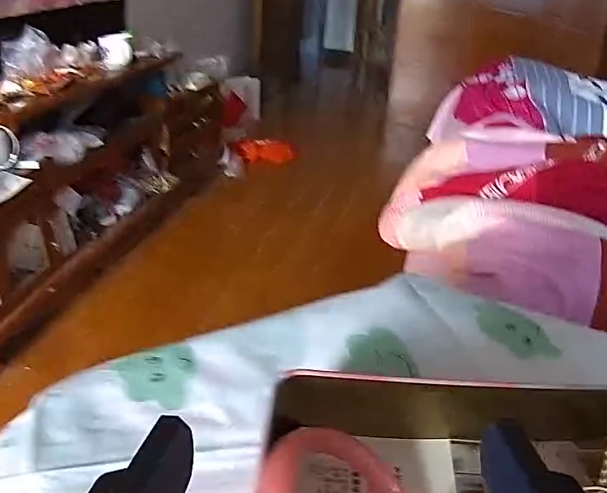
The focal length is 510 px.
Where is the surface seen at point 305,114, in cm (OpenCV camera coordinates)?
(0.9, -79.9, 297.4)

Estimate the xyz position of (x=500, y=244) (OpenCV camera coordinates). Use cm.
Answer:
(21.3, -0.5, 51.9)

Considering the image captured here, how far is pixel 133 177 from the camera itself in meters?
1.54

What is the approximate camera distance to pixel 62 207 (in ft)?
4.01

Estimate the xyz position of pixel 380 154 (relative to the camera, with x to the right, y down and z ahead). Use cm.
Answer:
(38.1, -46.5, 248.3)

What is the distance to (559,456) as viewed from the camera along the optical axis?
21.4 cm

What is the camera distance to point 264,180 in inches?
80.65

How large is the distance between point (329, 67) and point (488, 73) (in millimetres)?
2613

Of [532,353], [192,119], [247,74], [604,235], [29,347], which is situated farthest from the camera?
[247,74]

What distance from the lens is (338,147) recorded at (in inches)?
98.44

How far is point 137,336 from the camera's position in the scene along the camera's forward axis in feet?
3.86

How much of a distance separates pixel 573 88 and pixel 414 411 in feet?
4.64

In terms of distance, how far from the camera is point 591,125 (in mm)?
1010

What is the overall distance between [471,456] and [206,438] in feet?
0.41

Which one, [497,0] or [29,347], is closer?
[29,347]

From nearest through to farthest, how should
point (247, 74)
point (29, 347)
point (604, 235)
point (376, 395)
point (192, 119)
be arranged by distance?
point (376, 395) < point (604, 235) < point (29, 347) < point (192, 119) < point (247, 74)

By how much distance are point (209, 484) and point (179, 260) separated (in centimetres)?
132.7

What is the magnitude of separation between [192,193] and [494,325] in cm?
167.8

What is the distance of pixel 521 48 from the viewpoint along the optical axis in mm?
2546

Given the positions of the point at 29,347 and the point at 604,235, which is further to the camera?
the point at 29,347

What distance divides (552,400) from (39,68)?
51.48 inches

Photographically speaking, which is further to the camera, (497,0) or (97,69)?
(497,0)

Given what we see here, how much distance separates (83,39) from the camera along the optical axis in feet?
4.74
